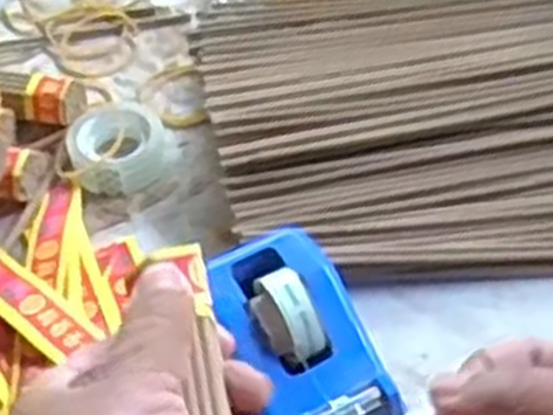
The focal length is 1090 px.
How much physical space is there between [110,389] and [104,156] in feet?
0.82

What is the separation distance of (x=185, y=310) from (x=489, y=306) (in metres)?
0.19

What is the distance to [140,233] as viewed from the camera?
51.6cm

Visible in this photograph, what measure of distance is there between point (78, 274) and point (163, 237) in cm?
4.6

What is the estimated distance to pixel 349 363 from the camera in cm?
41.7

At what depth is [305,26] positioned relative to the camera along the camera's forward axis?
59.4cm

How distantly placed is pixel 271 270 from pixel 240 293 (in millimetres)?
16

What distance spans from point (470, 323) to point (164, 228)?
15.1 centimetres

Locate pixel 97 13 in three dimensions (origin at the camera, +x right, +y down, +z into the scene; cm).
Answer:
(-10.2, -11.1, 62.7)

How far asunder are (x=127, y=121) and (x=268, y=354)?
175 mm

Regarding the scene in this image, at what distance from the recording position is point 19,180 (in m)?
0.52

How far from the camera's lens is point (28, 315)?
0.47 meters

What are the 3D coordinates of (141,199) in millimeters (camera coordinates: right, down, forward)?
(-64, -4, 534)

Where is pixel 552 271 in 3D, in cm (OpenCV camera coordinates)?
(12.4, 2.9, 48.5)

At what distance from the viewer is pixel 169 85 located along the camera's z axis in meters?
0.58

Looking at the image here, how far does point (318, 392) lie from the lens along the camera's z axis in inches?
15.84

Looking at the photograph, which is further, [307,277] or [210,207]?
[210,207]

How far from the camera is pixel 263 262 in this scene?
1.445 ft

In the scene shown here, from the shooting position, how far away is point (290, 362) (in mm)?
417
